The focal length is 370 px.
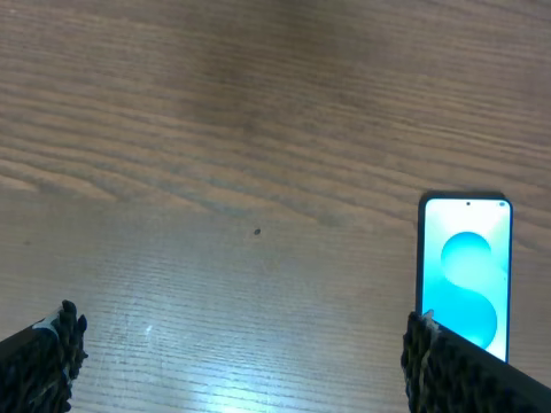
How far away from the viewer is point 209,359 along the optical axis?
293 mm

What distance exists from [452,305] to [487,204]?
87mm

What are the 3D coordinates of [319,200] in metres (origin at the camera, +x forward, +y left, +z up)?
(0.305, -0.035, 0.005)

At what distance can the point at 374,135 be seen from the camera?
31.1 centimetres

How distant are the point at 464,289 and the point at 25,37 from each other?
1.314ft

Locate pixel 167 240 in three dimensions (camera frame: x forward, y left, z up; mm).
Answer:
(288, 86, -27)

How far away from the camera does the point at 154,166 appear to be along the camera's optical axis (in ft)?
0.939

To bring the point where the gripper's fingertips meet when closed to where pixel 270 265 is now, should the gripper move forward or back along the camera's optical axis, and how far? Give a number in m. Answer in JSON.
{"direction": "forward", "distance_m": 0.204}

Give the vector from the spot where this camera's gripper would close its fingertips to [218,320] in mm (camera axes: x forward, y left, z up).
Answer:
(199, 37, -57)

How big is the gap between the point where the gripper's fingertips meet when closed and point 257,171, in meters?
0.212

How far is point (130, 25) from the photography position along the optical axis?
283mm

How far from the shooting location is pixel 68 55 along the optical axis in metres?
0.276

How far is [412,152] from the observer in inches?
12.41

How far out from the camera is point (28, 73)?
0.272 m

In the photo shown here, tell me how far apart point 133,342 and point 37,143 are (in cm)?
17.2

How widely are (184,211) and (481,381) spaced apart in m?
0.243

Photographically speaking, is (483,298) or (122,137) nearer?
(122,137)

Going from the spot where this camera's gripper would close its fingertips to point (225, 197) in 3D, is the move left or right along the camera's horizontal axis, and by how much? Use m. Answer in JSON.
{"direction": "left", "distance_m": 0.032}

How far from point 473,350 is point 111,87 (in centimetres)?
29.0

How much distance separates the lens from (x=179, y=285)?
289 millimetres

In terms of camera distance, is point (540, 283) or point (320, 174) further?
point (540, 283)

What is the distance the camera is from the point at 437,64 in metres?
0.318

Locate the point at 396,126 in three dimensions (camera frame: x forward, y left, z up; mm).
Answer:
(313, -98, 65)

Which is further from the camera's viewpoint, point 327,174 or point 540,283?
point 540,283

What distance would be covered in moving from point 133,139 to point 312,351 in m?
0.222
